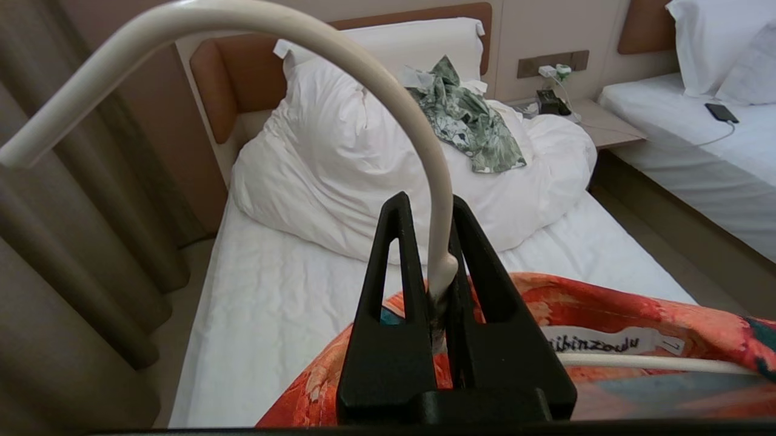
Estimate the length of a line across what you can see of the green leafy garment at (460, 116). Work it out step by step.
Real size ≈ 35.7 cm
Opposite edges: (419, 71), (508, 169)
Size in pixels = √((508 - 419)² + (169 - 71)²) = 132 px
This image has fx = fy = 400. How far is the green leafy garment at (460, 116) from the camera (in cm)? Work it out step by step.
Distance from the camera = focal length × real size / size in pixels = 400 × 35.7 / 132 = 108.2 cm
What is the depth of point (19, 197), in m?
1.008
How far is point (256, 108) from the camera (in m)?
1.658
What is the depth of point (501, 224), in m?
1.046
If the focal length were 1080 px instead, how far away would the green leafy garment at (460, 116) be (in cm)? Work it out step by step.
Distance from the camera = focal length × real size / size in pixels = 1080 × 35.7 / 132 = 292.1 cm
